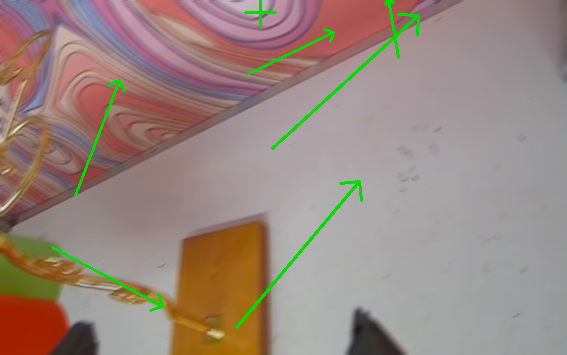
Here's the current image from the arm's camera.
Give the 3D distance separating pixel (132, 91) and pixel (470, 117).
Around 467 millimetres.

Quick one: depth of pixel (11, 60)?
Around 521 millimetres.

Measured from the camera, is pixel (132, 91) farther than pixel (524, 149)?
Yes.

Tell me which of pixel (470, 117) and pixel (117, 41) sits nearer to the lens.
Pixel (470, 117).

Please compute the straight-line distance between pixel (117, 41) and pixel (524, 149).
Around 493 millimetres.

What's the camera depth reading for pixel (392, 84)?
Around 513 millimetres.

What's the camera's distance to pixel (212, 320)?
Around 483 millimetres.

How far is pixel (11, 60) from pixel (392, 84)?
Around 518 millimetres.

